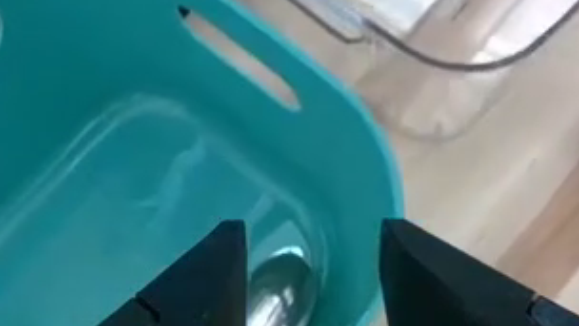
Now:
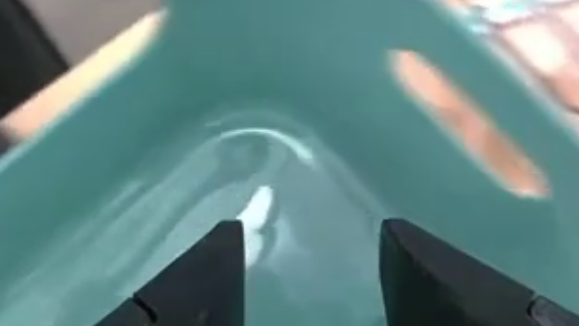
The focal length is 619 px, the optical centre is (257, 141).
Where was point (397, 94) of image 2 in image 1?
[194, 47]
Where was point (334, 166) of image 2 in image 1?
[211, 135]
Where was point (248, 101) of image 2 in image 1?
[131, 90]
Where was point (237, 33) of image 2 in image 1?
[75, 25]
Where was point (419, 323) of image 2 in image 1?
on the gripper
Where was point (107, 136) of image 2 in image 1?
out of view
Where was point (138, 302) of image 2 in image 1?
on the gripper
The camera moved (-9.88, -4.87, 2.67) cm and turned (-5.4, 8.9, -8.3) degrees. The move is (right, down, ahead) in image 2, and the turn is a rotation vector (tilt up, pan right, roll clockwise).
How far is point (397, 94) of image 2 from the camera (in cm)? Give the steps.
In image 1: (194, 47)
Lens distortion: small
Corrected for the turn = (194, 47) rotated by (5.4, -8.9, 8.3) degrees = (112, -33)
Disparity in x = 112 − 397 = -285 px
Pixels from centre = 112 − 257 = -145 px
Depth = (focal length × move right − pixels from centre × move ahead) / disparity = (619 × (-9.88) − (-145) × 2.67) / (-285) = (-6115.72 − (-387.15)) / (-285) = -5728.57 / (-285) = 20.1 cm
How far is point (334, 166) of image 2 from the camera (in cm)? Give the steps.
In image 1: (211, 135)
Lens distortion: small
Corrected for the turn = (211, 135) rotated by (5.4, -8.9, 8.3) degrees = (118, 62)
Disparity in x = 118 − 334 = -216 px
Pixels from centre = 118 − 257 = -139 px
Depth = (focal length × move right − pixels from centre × move ahead) / disparity = (619 × (-9.88) − (-139) × 2.67) / (-216) = (-6115.72 − (-371.13)) / (-216) = -5744.59 / (-216) = 26.6 cm
